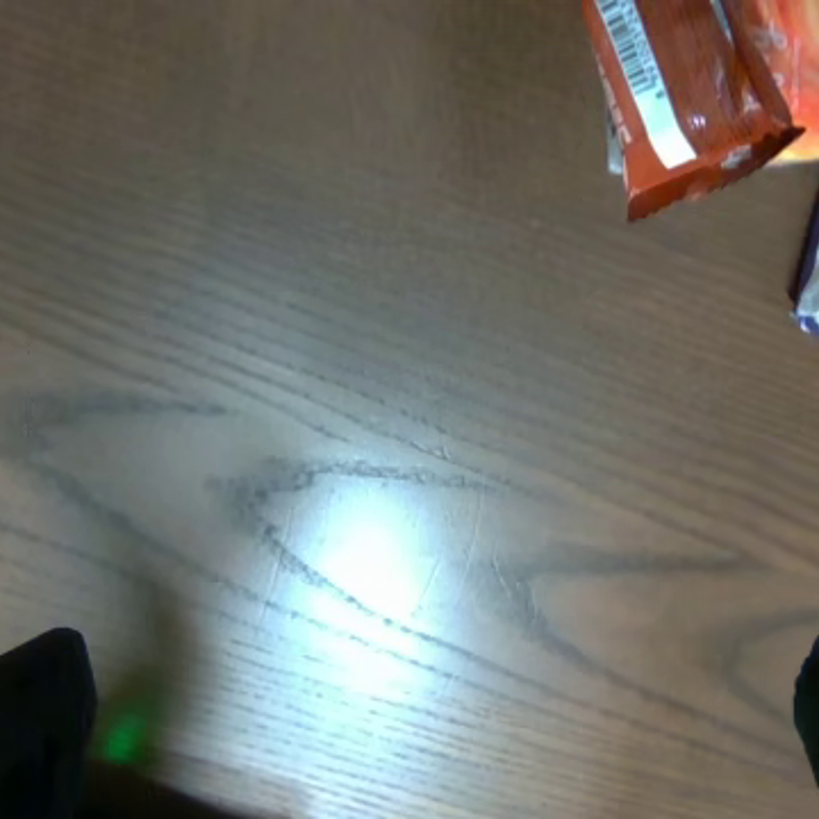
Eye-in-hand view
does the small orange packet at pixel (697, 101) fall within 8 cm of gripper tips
no
